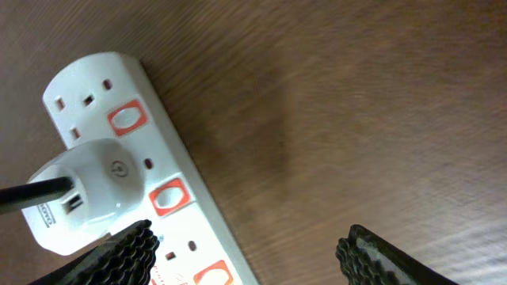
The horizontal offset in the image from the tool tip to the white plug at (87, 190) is 7.9cm left.
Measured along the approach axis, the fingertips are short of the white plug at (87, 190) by 2.9cm.
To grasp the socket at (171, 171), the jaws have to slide left.
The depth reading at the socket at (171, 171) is 15.2cm.
